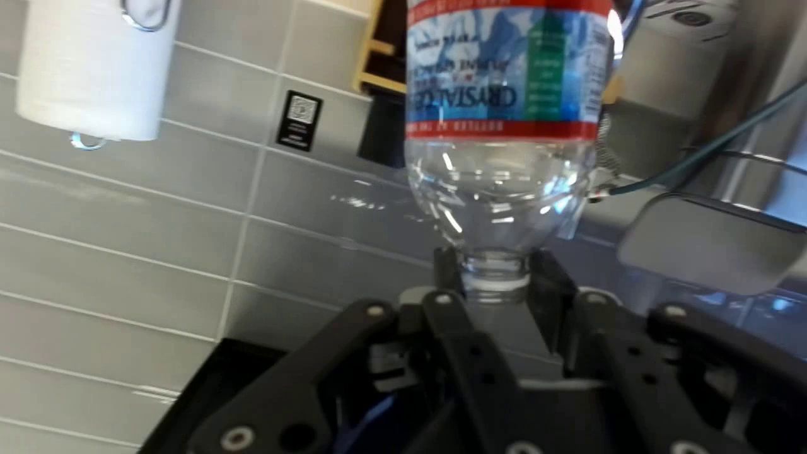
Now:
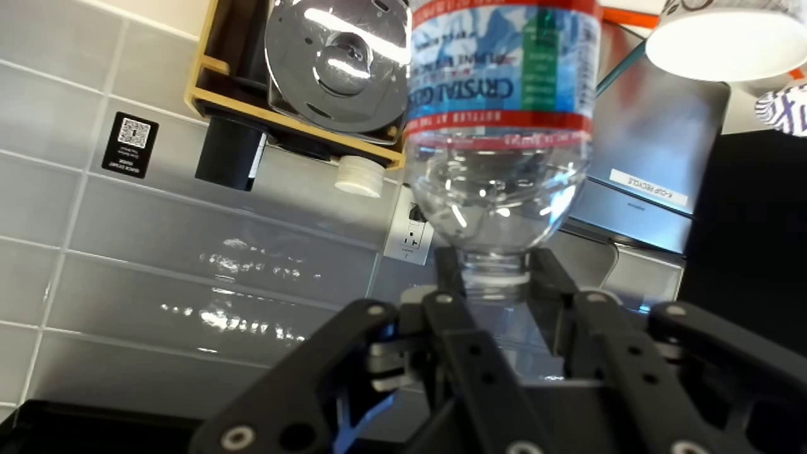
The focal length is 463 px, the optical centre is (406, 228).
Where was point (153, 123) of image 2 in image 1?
[319, 100]
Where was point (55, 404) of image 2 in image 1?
[243, 343]
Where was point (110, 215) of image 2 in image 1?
[283, 186]
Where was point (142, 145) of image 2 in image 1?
[309, 120]
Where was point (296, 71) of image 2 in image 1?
hidden
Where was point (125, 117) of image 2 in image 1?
[294, 95]
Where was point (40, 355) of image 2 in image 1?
[231, 302]
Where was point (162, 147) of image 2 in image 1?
[327, 123]
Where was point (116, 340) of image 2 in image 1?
[288, 295]
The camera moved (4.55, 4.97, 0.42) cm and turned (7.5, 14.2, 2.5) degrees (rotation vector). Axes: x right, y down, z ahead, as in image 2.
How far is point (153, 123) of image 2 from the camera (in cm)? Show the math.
Match in image 1: (319, 100)
Lens distortion: small
Without the rotation = (319, 100) rotated by (-7.5, -14.2, -2.5) degrees = (191, 162)
Shift in y = 162 − 123 = 39 px
Pixels from centre = 162 − 228 = -66 px
Depth = (focal length × move down − pixels from centre × move ahead) / shift = (463 × 4.97 − (-66) × 0.42) / 39 = (2301.11 − (-27.72)) / 39 = 2328.83 / 39 = 59.7 cm
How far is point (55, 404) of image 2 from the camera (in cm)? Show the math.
Match in image 1: (243, 343)
Lens distortion: small
Without the rotation = (243, 343) rotated by (-7.5, -14.2, -2.5) degrees = (94, 442)
Shift in x = 94 − 55 = 39 px
Pixels from centre = 94 − 406 = -312 px
Depth = (focal length × move right − pixels from centre × move ahead) / shift = (463 × 4.55 − (-312) × 0.42) / 39 = (2106.65 − (-131.04)) / 39 = 2237.69 / 39 = 57.4 cm
